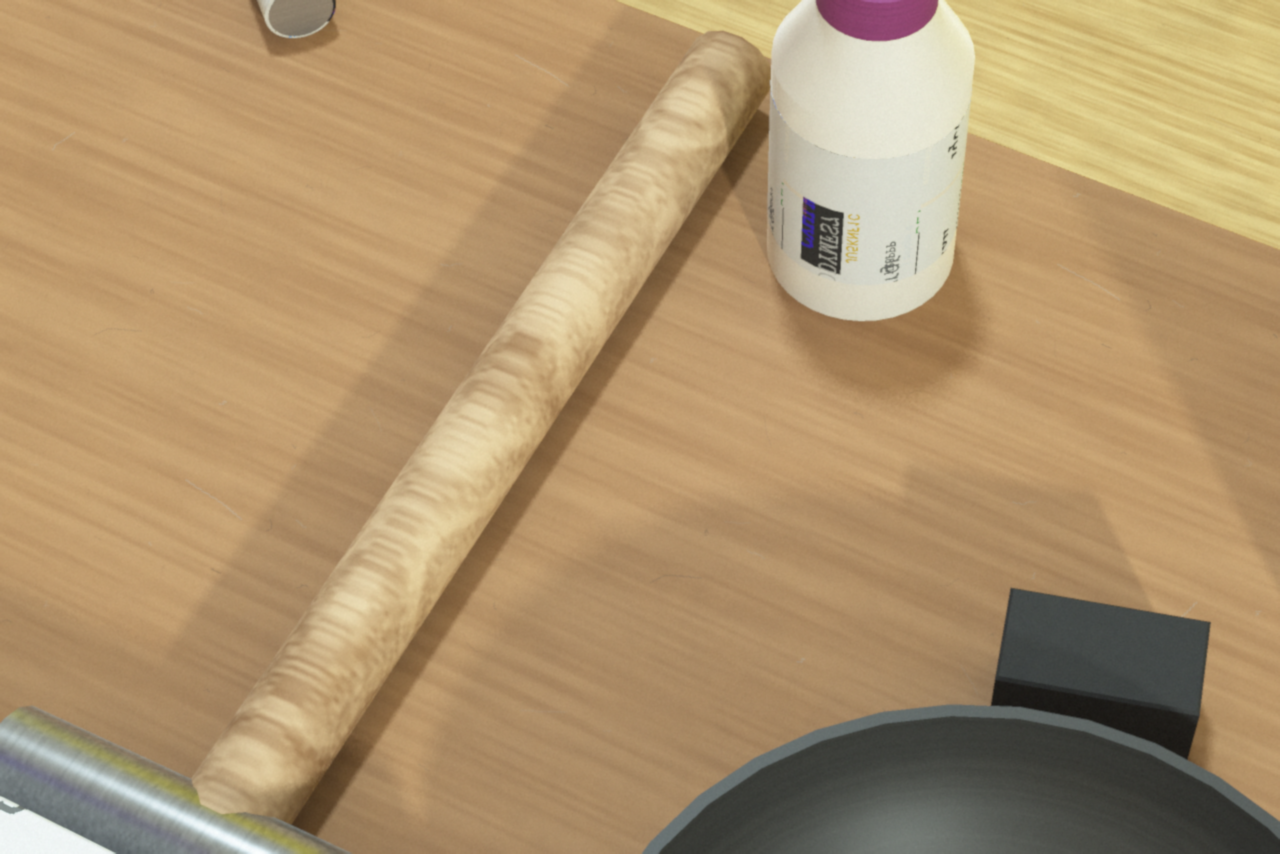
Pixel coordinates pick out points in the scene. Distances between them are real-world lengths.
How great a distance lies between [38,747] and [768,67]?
0.909 feet

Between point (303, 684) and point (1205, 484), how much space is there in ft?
0.76

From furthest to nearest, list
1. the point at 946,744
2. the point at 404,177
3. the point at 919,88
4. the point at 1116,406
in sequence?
the point at 404,177, the point at 1116,406, the point at 919,88, the point at 946,744

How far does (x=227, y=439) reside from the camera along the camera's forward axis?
71.8 cm

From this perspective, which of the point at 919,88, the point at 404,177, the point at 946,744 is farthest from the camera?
the point at 404,177

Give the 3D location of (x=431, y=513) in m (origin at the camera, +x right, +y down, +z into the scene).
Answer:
(-0.050, 0.021, 0.673)

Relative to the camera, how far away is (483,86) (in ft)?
2.59

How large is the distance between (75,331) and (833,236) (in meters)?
0.20

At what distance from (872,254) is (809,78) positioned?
0.06 metres

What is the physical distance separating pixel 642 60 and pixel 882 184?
12.6cm

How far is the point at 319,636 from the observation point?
0.65 metres

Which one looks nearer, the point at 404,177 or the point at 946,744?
the point at 946,744

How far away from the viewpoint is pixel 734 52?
0.76 metres

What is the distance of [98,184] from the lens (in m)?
0.77

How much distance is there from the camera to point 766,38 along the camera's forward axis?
6.222 feet

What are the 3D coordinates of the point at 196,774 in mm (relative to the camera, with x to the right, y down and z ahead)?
(-101, 79, 637)

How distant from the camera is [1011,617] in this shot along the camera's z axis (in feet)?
2.12

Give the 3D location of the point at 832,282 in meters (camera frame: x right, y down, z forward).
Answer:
(0.050, -0.038, 0.727)

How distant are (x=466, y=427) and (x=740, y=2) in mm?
1269

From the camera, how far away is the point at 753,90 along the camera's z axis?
0.76 m

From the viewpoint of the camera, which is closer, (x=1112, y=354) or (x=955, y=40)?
(x=955, y=40)

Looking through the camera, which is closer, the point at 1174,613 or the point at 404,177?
the point at 1174,613

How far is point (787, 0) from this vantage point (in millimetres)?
1917
